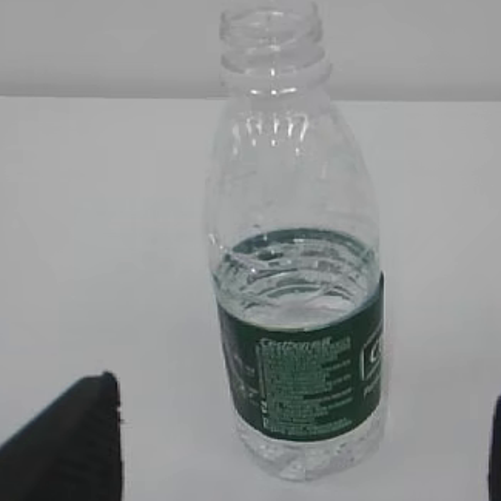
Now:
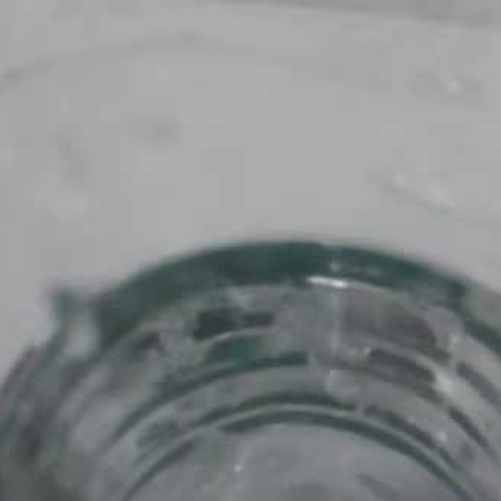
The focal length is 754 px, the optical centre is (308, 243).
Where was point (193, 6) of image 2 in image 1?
[203, 107]
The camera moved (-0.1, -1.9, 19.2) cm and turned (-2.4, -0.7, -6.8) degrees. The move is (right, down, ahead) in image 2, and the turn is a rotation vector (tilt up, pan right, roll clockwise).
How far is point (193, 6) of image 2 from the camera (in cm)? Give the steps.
Same point in image 1: (203, 107)
Lens distortion: small
Corrected for the turn = (203, 107) rotated by (2.4, 0.7, 6.8) degrees = (230, 63)
Disparity in y = 63 - 6 = 57 px
Pixels from centre = 63 - 243 = -180 px
Depth = (focal length · move down - pixels from centre · move ahead) / disparity = (754 · (-1.9) - (-180) · 19.2) / 57 = (-1432.6 - (-3456)) / 57 = 2023.4 / 57 = 35.5 cm
